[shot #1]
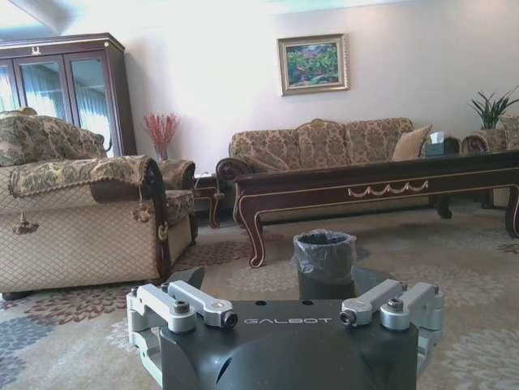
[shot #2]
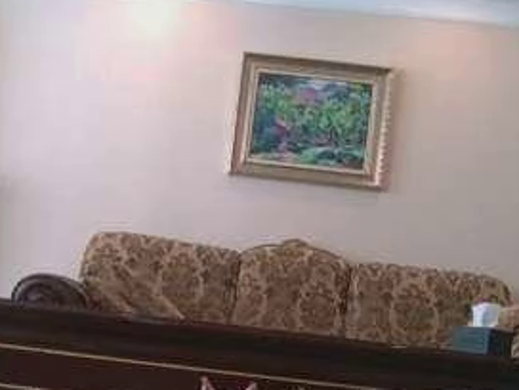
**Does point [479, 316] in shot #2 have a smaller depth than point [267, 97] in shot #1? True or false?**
true

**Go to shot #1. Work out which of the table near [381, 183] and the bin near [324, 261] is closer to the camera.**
the bin

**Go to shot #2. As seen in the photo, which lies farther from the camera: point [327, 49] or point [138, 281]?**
point [327, 49]

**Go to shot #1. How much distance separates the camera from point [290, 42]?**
around 12.1 feet

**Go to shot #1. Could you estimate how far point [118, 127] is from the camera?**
around 11.0 feet

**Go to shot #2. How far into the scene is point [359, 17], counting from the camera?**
around 13.5 feet

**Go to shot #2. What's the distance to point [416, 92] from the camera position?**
around 13.2 feet

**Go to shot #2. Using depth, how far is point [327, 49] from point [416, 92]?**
around 1.7 feet

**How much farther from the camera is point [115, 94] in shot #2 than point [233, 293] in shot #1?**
8.4 feet

